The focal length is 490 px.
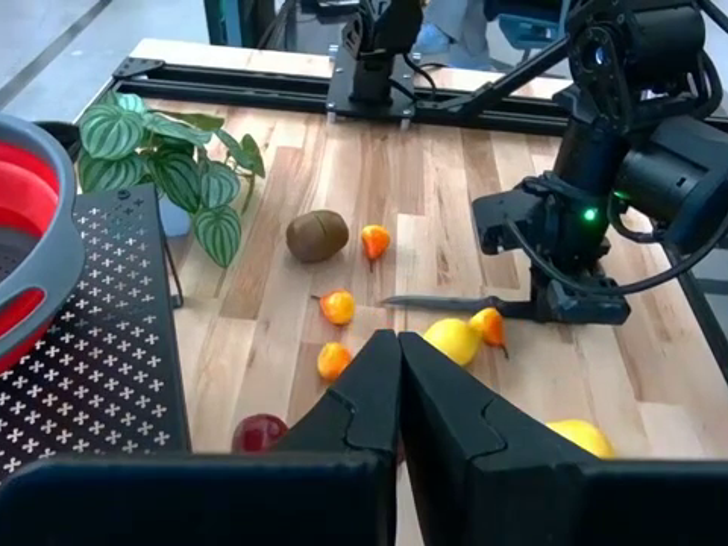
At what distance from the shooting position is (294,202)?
1.936ft

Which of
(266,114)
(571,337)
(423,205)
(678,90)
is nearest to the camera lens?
(678,90)

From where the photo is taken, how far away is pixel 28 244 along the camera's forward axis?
1.036 ft

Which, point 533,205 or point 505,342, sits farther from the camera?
point 505,342

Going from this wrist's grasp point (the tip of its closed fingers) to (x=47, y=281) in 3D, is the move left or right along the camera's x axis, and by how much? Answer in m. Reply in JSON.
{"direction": "left", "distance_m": 0.148}

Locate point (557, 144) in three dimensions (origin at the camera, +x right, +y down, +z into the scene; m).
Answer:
(0.281, -0.186, 0.719)

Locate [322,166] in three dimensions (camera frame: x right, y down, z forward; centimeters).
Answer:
(-5.4, -13.9, 64.0)

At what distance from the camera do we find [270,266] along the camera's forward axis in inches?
20.47

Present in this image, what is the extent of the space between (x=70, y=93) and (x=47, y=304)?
2.535 metres

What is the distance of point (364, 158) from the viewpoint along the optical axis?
0.660m

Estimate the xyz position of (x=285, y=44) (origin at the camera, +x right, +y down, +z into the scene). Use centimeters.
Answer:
(-36.4, -106.3, 228.0)

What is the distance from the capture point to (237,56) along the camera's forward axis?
80.6cm

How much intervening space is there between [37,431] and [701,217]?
0.413 meters

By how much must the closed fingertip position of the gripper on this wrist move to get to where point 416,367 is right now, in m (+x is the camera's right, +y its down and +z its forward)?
(0.002, -0.003, -0.022)

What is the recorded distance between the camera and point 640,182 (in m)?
0.342

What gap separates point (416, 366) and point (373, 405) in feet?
0.059

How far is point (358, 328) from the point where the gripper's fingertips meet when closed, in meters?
0.366

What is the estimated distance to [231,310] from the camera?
1.567 ft

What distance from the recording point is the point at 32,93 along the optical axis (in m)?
2.226

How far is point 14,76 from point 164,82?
2.208 meters

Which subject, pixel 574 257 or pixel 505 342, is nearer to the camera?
pixel 574 257

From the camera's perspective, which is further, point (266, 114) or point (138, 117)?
point (266, 114)

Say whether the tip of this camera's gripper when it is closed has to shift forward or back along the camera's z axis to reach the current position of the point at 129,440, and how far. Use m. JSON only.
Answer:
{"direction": "forward", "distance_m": 0.140}

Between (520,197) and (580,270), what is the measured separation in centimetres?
7.9

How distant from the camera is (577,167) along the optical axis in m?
0.384

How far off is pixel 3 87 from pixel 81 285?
8.486 ft

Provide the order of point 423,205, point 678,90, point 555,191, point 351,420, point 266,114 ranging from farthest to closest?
point 266,114 → point 423,205 → point 555,191 → point 678,90 → point 351,420
